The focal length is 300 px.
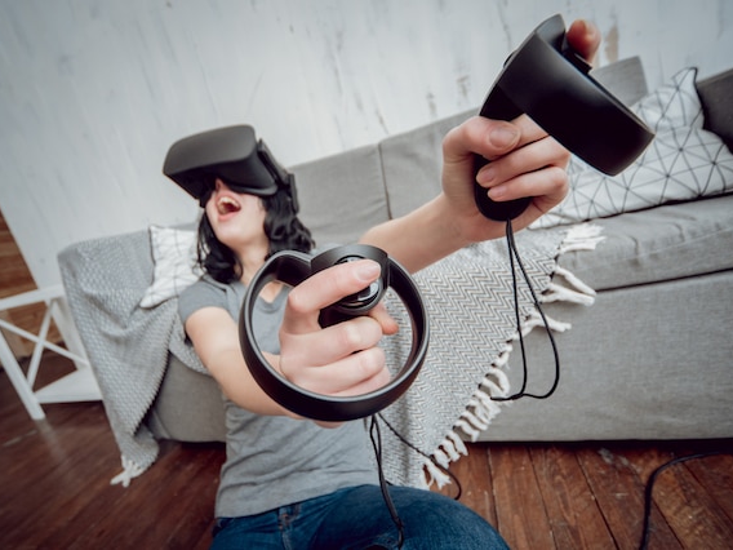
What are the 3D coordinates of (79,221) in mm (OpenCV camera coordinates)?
(-1825, -340, 1877)

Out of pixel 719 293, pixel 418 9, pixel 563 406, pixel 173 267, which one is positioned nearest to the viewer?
pixel 719 293

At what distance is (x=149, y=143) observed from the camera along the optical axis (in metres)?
1.68

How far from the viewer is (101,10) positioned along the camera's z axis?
1.53 meters

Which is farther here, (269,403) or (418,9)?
(418,9)

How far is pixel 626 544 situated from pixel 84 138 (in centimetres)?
279

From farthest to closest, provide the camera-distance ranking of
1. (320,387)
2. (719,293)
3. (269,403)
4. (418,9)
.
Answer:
(418,9)
(719,293)
(269,403)
(320,387)

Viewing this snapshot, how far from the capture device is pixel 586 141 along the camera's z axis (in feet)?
0.74

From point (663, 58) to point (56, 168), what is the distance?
123 inches

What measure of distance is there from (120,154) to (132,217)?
1.19ft

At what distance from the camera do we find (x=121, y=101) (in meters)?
1.65

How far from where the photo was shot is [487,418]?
74 cm

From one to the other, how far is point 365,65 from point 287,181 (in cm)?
99

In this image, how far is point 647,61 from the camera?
3.88 ft

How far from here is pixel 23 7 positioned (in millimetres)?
1631

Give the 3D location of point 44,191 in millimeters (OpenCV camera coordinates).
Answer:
(-2062, -532, 1886)

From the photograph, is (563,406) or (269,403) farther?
(563,406)

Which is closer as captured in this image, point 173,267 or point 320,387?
point 320,387

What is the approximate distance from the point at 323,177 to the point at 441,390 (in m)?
1.04

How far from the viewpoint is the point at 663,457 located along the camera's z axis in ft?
2.32

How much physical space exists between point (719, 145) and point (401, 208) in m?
0.89

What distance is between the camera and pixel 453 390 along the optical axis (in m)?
0.71

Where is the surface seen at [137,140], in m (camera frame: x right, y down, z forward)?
(-1.31, -0.77, 1.69)
